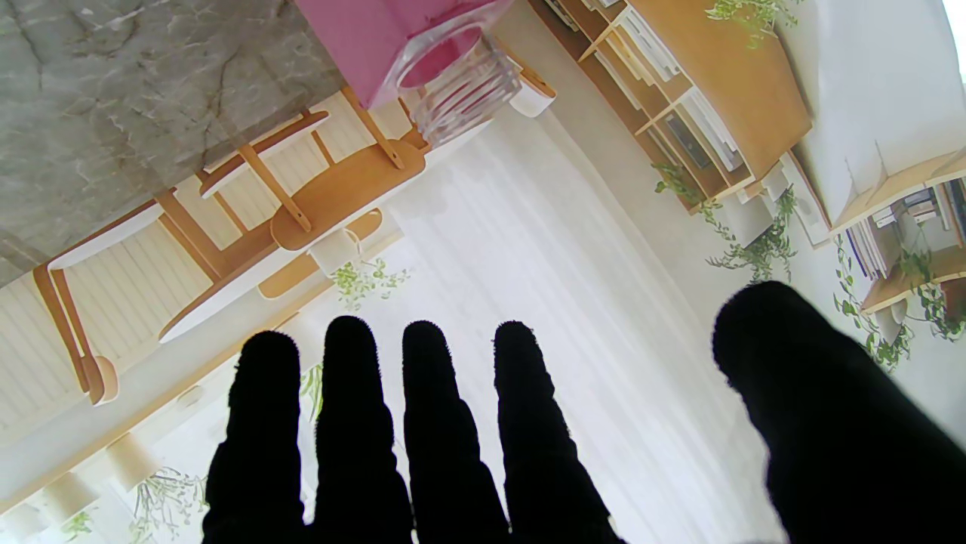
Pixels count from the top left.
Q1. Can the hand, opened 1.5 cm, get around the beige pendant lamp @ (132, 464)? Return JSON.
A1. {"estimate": false}

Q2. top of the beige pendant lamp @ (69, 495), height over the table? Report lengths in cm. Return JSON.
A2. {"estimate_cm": 20.9}

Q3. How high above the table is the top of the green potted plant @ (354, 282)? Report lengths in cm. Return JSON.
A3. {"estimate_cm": 20.2}

